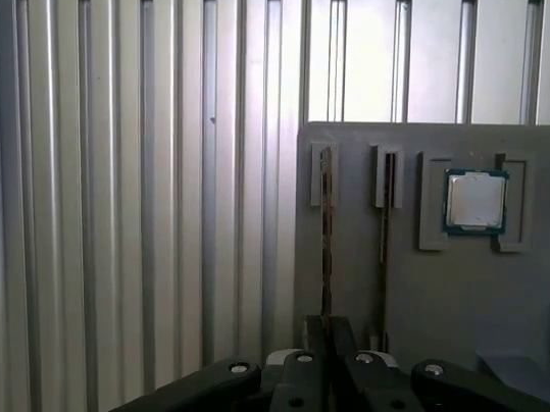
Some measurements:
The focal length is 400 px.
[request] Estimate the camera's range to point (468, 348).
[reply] 244 mm
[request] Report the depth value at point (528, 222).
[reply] 225 mm
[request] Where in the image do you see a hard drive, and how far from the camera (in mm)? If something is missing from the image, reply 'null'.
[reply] null
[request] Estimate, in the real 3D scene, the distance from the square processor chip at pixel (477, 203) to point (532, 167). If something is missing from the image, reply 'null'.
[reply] 38 mm
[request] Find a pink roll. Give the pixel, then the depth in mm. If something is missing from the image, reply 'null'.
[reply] null
